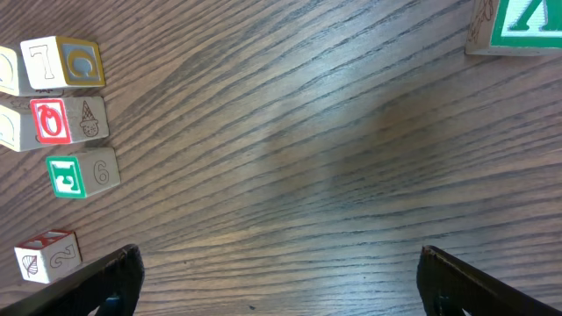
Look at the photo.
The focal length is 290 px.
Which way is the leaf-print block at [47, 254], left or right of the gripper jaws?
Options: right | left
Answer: left
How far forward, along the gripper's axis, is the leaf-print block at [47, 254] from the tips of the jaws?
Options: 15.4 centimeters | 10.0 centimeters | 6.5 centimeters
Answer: 10.0 centimeters
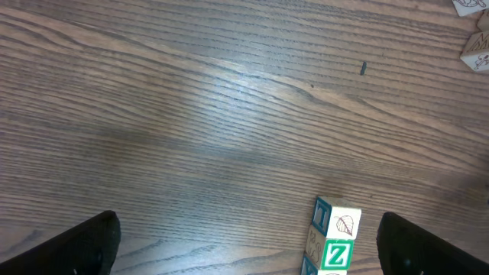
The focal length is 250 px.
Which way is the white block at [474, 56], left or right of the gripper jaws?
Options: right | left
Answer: right
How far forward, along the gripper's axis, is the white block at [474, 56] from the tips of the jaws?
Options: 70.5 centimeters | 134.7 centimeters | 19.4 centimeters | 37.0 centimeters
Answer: 19.4 centimeters
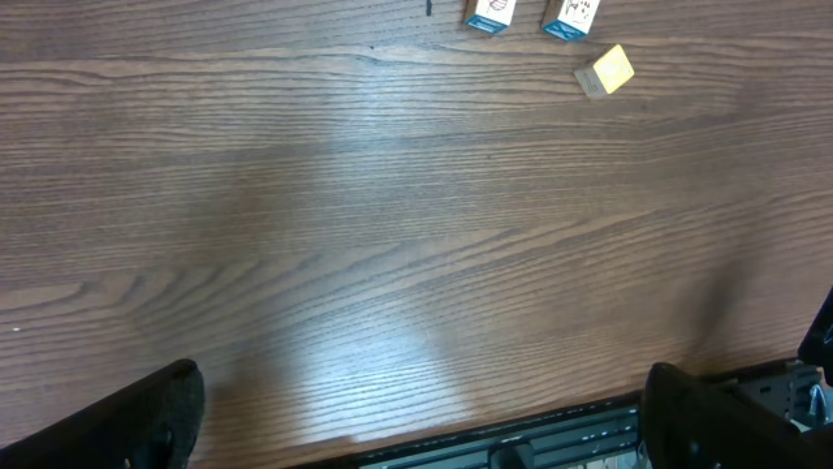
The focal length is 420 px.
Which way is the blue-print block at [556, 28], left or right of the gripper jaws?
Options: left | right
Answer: right
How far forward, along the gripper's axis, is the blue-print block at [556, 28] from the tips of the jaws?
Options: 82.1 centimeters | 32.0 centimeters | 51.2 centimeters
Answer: 32.0 centimeters
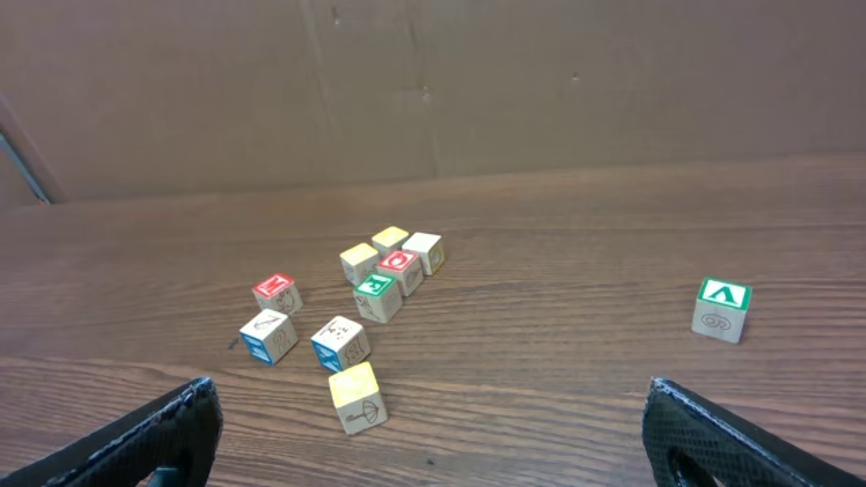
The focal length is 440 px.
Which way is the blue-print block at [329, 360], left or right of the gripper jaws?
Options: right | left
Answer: left
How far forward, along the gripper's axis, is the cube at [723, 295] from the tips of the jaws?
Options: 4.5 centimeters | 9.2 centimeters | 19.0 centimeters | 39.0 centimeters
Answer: 19.0 centimeters
